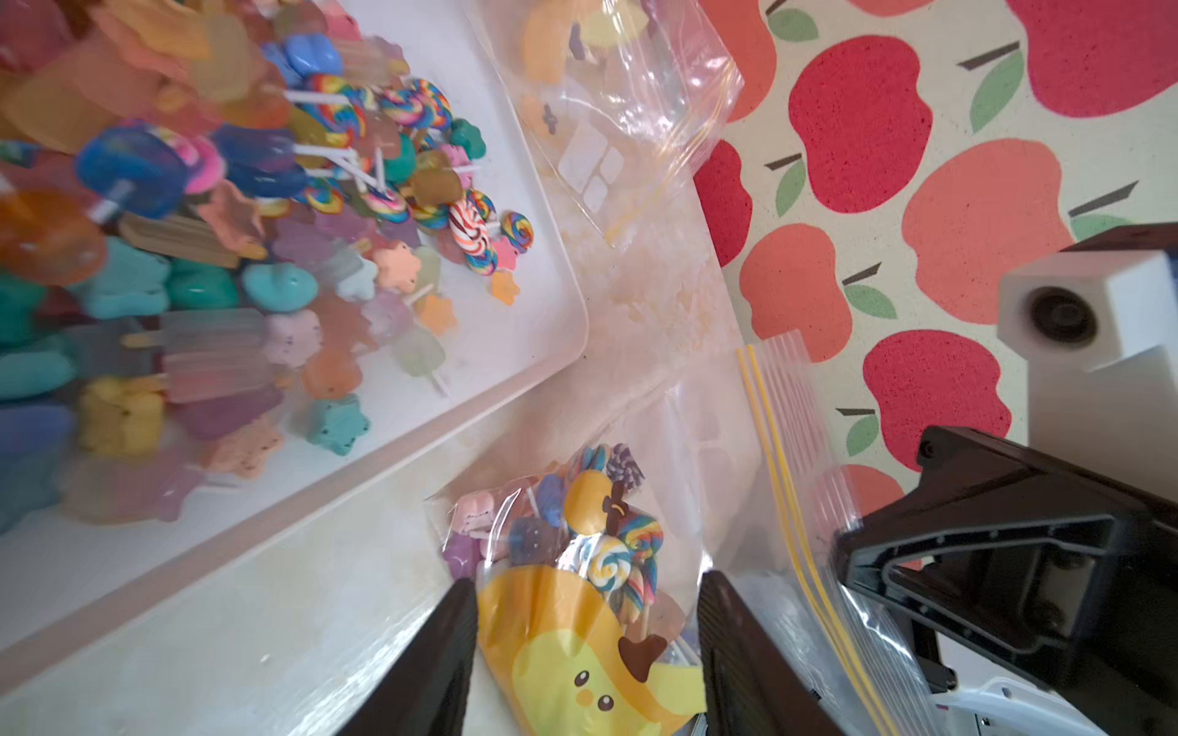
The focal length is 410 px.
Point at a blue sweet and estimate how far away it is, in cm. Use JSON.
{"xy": [280, 287], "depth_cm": 15.0}
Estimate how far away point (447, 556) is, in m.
0.204
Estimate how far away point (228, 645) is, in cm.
14.1
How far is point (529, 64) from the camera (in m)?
0.298
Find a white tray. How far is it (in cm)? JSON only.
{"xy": [92, 578], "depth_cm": 12.2}
